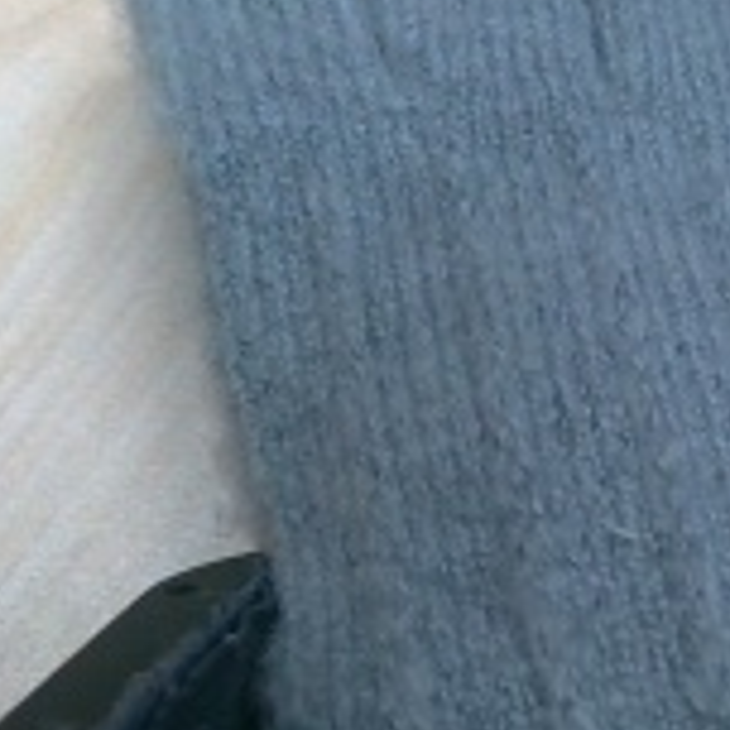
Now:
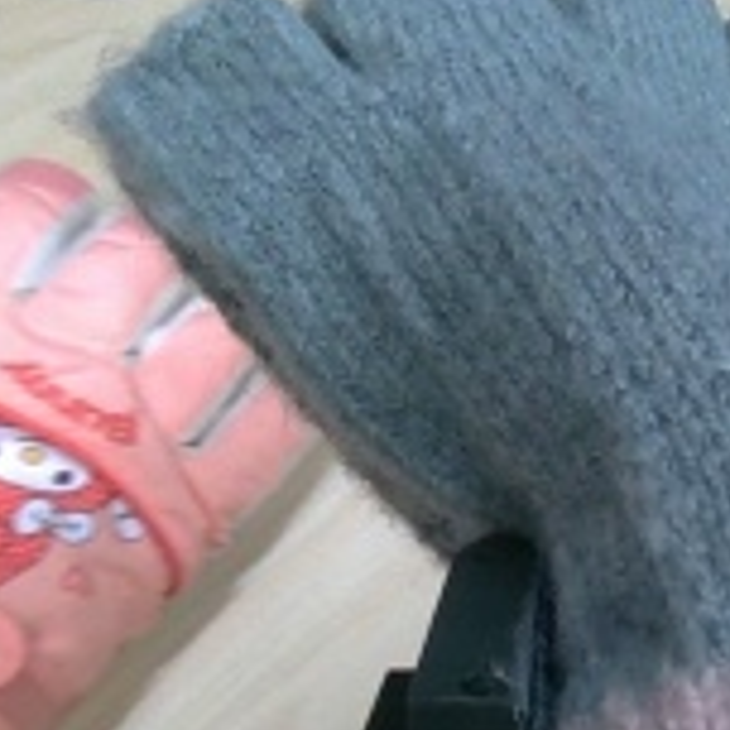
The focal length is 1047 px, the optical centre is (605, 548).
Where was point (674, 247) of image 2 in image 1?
moved
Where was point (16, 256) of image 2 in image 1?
out of view
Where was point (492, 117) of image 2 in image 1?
moved
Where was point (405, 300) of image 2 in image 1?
moved
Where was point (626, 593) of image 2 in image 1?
moved
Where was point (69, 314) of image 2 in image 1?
out of view
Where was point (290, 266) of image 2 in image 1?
moved
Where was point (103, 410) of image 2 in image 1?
out of view
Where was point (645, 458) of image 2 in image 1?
moved
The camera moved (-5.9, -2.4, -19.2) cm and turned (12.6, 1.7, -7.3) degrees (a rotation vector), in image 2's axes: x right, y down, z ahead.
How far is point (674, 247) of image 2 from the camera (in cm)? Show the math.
Same point in image 1: it moved, so can't triangulate
Depth by eye ≈ 9.2 cm
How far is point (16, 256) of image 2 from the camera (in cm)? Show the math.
Same point in image 1: out of view, so can't triangulate
Depth by eye ≈ 26.4 cm
